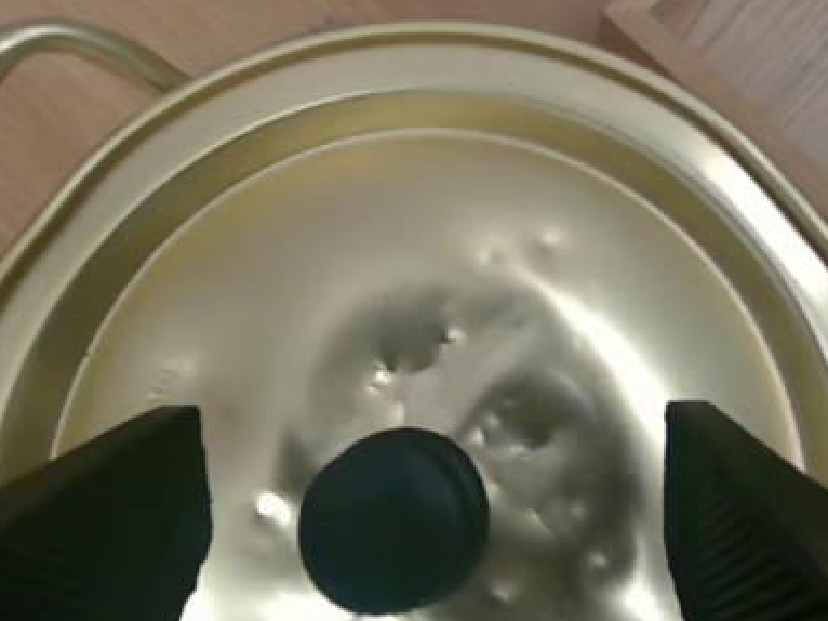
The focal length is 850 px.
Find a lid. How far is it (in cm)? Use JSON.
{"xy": [530, 256], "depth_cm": 15.1}
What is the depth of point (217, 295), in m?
0.153
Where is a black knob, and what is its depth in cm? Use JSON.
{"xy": [394, 520], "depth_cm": 11.5}
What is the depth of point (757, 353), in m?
0.147
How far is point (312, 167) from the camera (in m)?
0.157
